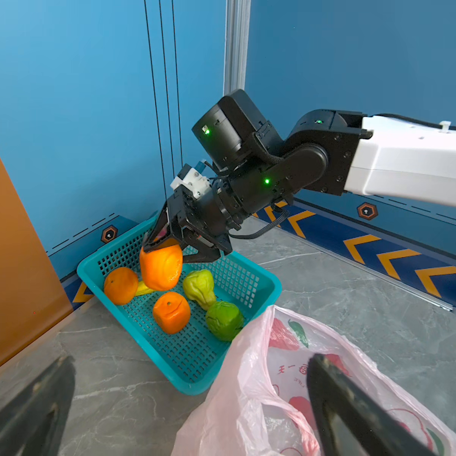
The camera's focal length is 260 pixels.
Would you say the claw sits to the left of the plastic bag at column 254, row 417? Answer: yes
After a forward step of 60 centimeters, would the gripper's fingertips sit beyond the teal basket at column 189, row 353? Answer: yes
To open up space between the gripper and the large orange at column 171, row 311, which way should the gripper move sideways? Answer: right
Looking through the camera, how would the teal basket at column 189, row 353 have to move, left/right, up/down and forward/back, to end up at the large orange at column 171, row 311? Answer: left by 3.6 centimeters; up by 7.1 centimeters; forward by 1.9 centimeters
Does a forward move of 10 centimeters take the gripper's fingertips past the plastic bag at column 254, row 417? Answer: yes
